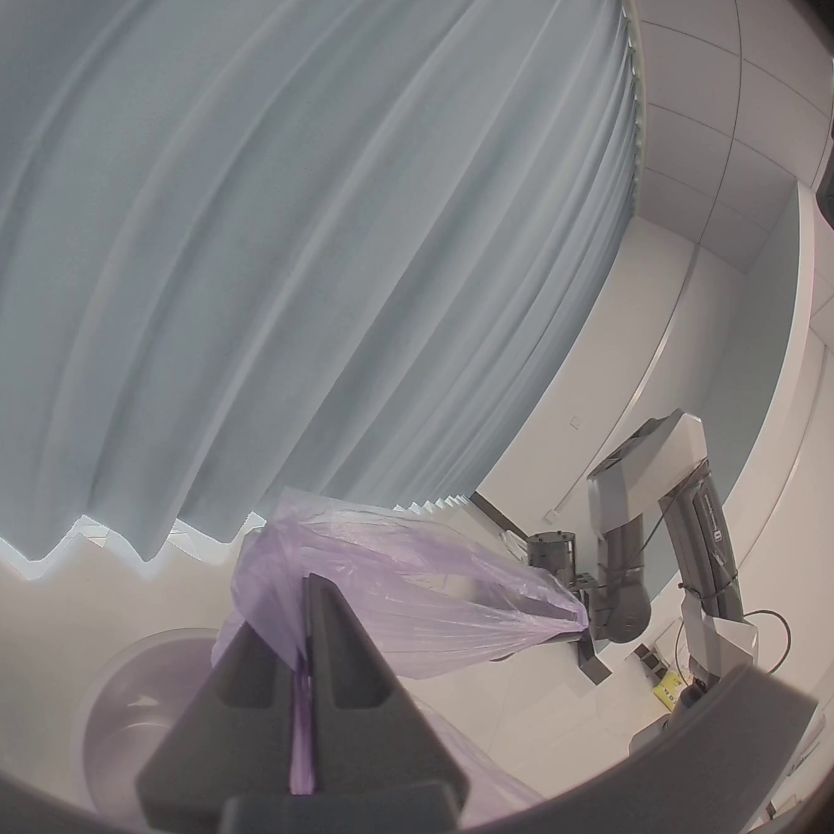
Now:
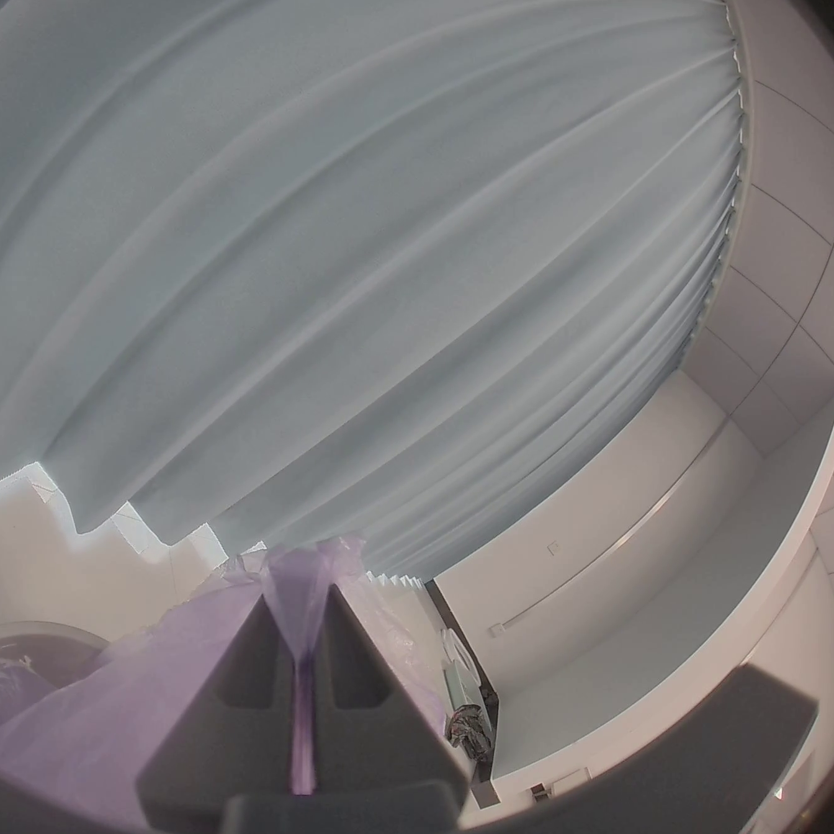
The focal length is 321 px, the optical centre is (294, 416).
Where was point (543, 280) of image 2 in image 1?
[471, 179]
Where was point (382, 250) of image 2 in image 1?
[315, 209]
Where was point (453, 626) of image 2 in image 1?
[510, 527]
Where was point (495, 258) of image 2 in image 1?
[418, 177]
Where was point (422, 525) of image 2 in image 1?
[445, 443]
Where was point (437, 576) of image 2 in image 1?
[477, 487]
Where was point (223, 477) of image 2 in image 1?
[252, 461]
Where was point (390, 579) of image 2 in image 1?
[436, 504]
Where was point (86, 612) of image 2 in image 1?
[180, 627]
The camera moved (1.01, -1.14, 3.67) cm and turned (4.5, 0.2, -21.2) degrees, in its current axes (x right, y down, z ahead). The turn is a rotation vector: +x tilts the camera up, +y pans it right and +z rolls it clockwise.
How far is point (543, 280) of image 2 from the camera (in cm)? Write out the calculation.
Match in image 1: (471, 179)
Lens distortion: too large to triangulate
Depth by eye ≈ 52.5 cm
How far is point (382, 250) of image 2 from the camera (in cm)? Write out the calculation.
Match in image 1: (315, 209)
Lens distortion: too large to triangulate
Depth by eye ≈ 32.5 cm
